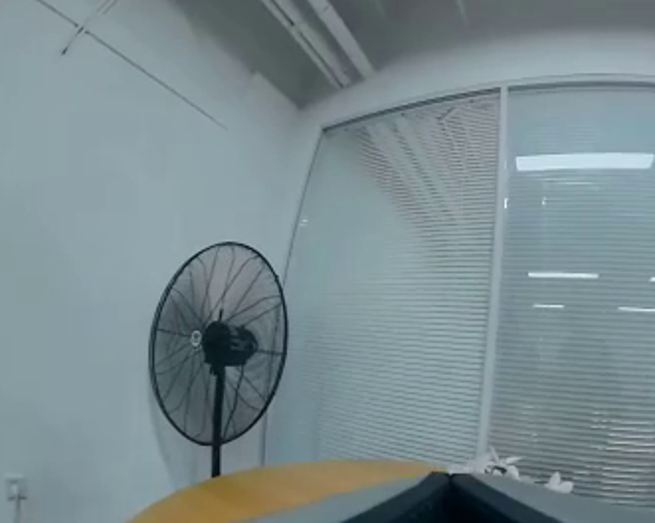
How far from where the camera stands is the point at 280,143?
6.623ft

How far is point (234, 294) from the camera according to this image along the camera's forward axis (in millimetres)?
1292

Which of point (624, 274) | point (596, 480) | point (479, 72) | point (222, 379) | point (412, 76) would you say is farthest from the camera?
point (412, 76)

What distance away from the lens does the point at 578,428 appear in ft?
1.937

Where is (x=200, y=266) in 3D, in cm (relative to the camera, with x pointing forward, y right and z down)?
(124.7, -50.1, 0.9)

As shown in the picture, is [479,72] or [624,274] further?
[479,72]

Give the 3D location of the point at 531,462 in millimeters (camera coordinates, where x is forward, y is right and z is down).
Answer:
(648, 606, 638)

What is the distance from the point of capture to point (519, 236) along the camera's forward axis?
0.951 m

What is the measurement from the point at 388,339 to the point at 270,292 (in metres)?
0.535

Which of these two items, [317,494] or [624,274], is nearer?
[317,494]

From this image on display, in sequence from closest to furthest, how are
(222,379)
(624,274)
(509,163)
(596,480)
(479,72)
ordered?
(596,480) → (624,274) → (509,163) → (222,379) → (479,72)

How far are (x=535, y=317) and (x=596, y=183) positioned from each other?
1.953 ft

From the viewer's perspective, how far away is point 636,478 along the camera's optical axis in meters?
0.403

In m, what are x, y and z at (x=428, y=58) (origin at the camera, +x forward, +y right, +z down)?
(1.662, 0.506, -1.269)

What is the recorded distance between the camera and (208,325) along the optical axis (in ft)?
4.042

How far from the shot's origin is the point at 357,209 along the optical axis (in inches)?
59.58

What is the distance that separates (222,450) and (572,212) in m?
1.878

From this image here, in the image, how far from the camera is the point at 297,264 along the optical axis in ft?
5.390

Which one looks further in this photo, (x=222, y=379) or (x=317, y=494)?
(x=222, y=379)

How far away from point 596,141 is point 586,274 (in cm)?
60.4

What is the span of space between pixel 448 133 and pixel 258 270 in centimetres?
105.7

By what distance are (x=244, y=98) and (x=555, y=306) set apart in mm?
1990

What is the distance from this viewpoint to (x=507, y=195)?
1038 millimetres
